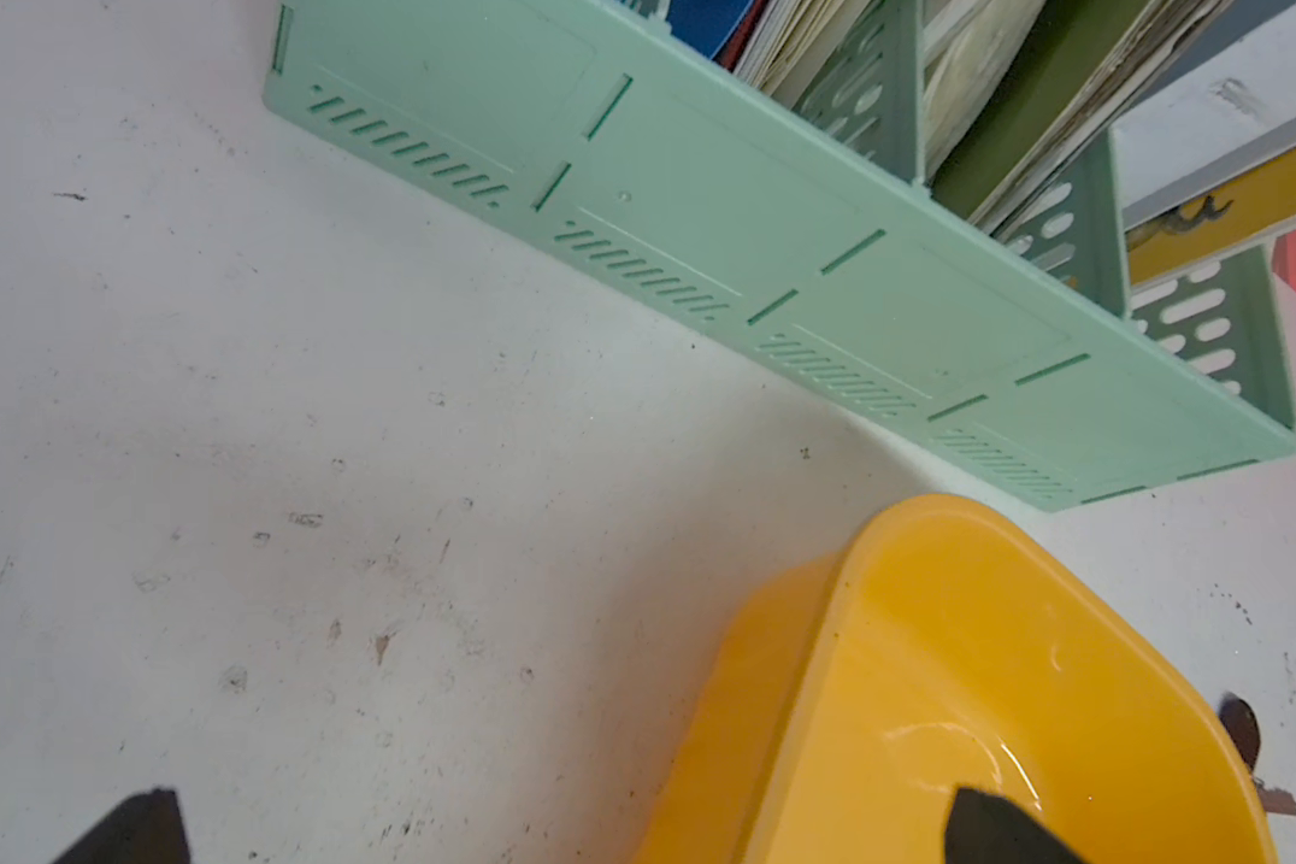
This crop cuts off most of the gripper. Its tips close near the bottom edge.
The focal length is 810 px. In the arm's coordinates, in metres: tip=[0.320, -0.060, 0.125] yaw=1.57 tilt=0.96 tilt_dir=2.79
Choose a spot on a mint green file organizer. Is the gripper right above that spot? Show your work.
Mint green file organizer: pixel (526, 93)
Spot straight below the gripper: (349, 803)
Gap right in the image ≈ 0.017 m
Gap up in the image ≈ 0.154 m
Image right, in the arm's axes = (cos(yaw), sin(yaw)) = (cos(1.57), sin(1.57)) = (0.001, 1.000)
Image up, in the arm's axes = (-sin(yaw), cos(yaw)) = (-1.000, 0.001)
Move = gap right × image right + gap up × image up = 0.017 × (0.001, 1.000) + 0.154 × (-1.000, 0.001) = (-0.154, 0.017) m
Goal = tip + move = (0.320, -0.060) + (-0.154, 0.017) = (0.166, -0.043) m
Length of the move = √((-0.154)² + 0.017²) = 0.155 m
Lined up (within 0.02 m)? 0.155 ≥ 0.02, so no
